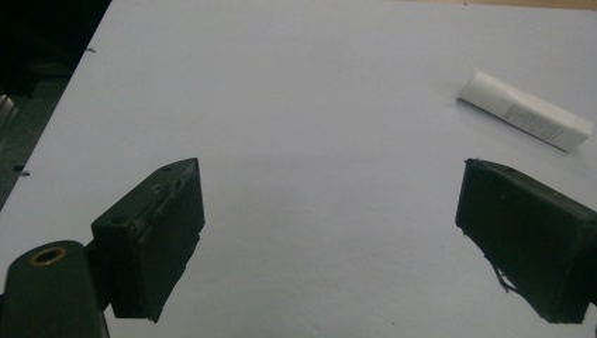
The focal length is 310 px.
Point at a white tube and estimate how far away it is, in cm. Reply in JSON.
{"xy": [525, 111], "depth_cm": 22.6}
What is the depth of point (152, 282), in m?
0.066
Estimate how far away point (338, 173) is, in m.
0.191
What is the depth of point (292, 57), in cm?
26.8
